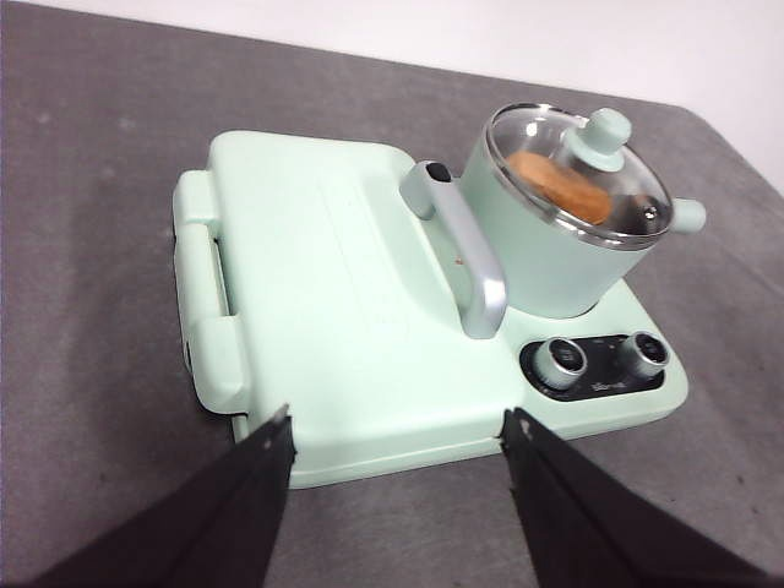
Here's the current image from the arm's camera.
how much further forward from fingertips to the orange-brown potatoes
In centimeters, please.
30.9

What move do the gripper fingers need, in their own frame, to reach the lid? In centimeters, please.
12.7 to the right / 1.6 up / 31.2 forward

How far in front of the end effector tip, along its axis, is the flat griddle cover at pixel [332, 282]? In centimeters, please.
21.8

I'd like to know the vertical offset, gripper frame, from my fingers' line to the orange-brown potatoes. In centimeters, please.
0.3 up

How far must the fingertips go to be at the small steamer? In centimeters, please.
29.1

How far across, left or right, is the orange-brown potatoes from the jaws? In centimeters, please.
11.5 to the right

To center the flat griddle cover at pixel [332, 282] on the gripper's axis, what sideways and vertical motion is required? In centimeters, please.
4.3 to the left / 4.2 down

